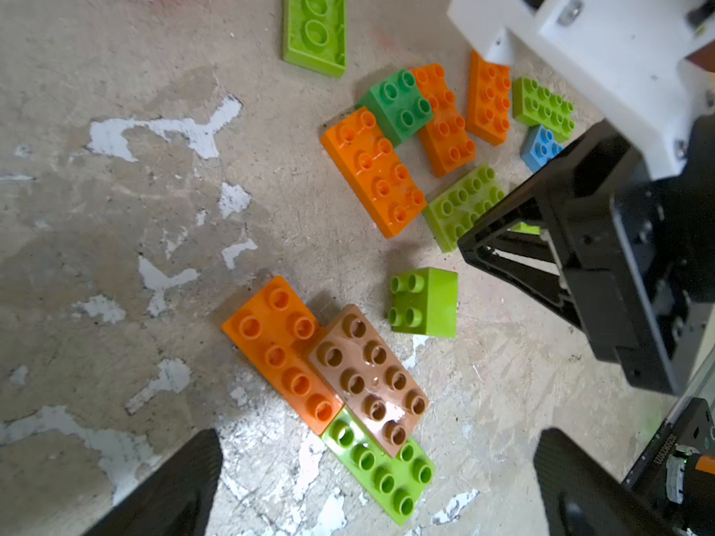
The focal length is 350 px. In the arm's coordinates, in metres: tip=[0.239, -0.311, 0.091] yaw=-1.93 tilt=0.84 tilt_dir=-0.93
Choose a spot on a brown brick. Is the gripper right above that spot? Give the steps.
Brown brick: at (367, 378)
Spot straight below the gripper: (303, 405)
Offset right in the picture: about 0.028 m
Offset up in the picture: about 0.009 m
Picture right, in the arm's axes = (cos(yaw), sin(yaw)) = (cos(-1.93), sin(-1.93)) = (-0.352, -0.936)
Picture up, in the arm's axes = (-sin(yaw), cos(yaw)) = (0.936, -0.352)
Move = offset right * picture right + offset up * picture up = 0.028 * (-0.352, -0.936) + 0.009 * (0.936, -0.352) = (-0.001, -0.029) m
Target = tip + move = (0.239, -0.311) + (-0.001, -0.029) = (0.238, -0.340) m
Length of the move = sqrt((-0.001)^2 + (-0.029)^2) = 0.029 m
Lined up (within 0.02 m)? 0.029 >= 0.02, so no
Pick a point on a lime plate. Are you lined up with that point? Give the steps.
Lime plate: at (383, 472)
Spot straight below the gripper: (303, 405)
Offset right in the picture: about 0.041 m
Offset up in the picture: about -0.033 m
Picture right, in the arm's axes = (cos(yaw), sin(yaw)) = (cos(-1.93), sin(-1.93)) = (-0.352, -0.936)
Picture up, in the arm's axes = (-sin(yaw), cos(yaw)) = (0.936, -0.352)
Move = offset right * picture right + offset up * picture up = 0.041 * (-0.352, -0.936) + (-0.033) * (0.936, -0.352) = (-0.045, -0.027) m
Target = tip + move = (0.239, -0.311) + (-0.045, -0.027) = (0.194, -0.338) m
Length of the move = sqrt((-0.045)^2 + (-0.027)^2) = 0.052 m
Lined up (within 0.02 m)? 0.052 >= 0.02, so no
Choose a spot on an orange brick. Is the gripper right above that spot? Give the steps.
Orange brick: at (278, 346)
Spot straight below the gripper: (303, 405)
Offset right in the picture: about -0.014 m
Offset up in the picture: about 0.024 m
Picture right, in the arm's axes = (cos(yaw), sin(yaw)) = (cos(-1.93), sin(-1.93)) = (-0.352, -0.936)
Picture up, in the arm's axes = (-sin(yaw), cos(yaw)) = (0.936, -0.352)
Move = offset right * picture right + offset up * picture up = -0.014 * (-0.352, -0.936) + 0.024 * (0.936, -0.352) = (0.027, 0.005) m
Target = tip + move = (0.239, -0.311) + (0.027, 0.005) = (0.266, -0.306) m
Length of the move = sqrt(0.027^2 + 0.005^2) = 0.027 m
Lined up (within 0.02 m)? 0.027 >= 0.02, so no
